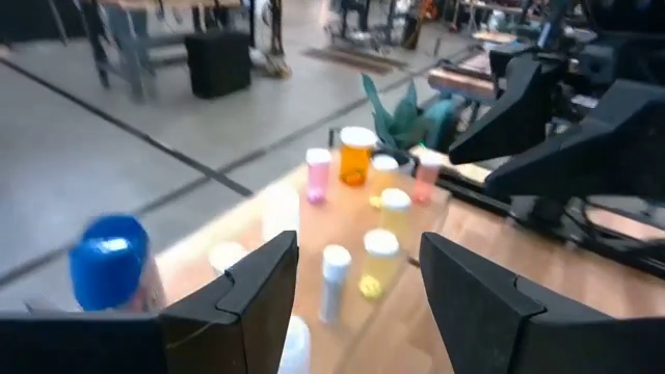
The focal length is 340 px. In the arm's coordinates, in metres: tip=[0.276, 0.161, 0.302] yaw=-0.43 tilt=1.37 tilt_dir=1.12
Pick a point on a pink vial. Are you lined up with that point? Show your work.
Pink vial: pixel (317, 157)
Where the gripper would land, going straight down: below the image
Error right in the image: about -0.022 m
Error up in the image: about 0.266 m
Image right, in the arm's axes = (cos(yaw), sin(yaw)) = (cos(-0.43), sin(-0.43)) = (0.909, -0.417)
Image up, in the arm's axes = (-sin(yaw), cos(yaw)) = (0.417, 0.909)
Move = error right * image right + error up * image up = -0.022 * (0.909, -0.417) + 0.266 * (0.417, 0.909) = (0.091, 0.251) m
Target = tip + move = (0.276, 0.161) + (0.091, 0.251) = (0.367, 0.412) m
Length of the move = sqrt(0.091^2 + 0.251^2) = 0.267 m
Lined up (within 0.02 m)? 0.267 >= 0.02, so no
